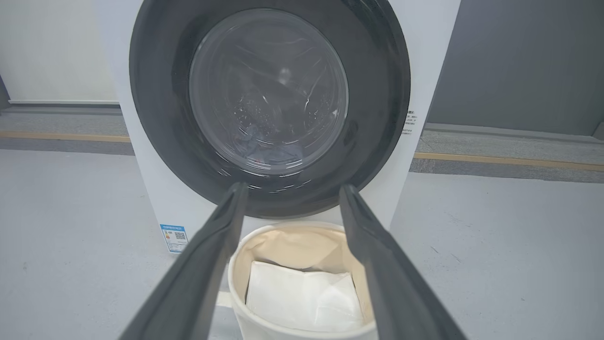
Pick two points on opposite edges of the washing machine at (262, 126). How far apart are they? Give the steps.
Physical size ≈ 63.0 cm
Edges: (127, 126), (422, 126)
Size in the image = 422 - 127 = 295 px
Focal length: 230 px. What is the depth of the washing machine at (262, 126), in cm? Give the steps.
Depth = focal length · physical size / size in the image = 230 · 63.0 / 295 = 49.1 cm
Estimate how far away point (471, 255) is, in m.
0.813
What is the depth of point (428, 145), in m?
1.342
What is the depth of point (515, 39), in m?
1.270
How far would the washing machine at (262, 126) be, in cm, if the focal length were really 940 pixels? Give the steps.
Depth = focal length · physical size / size in the image = 940 · 63.0 / 295 = 200.7 cm
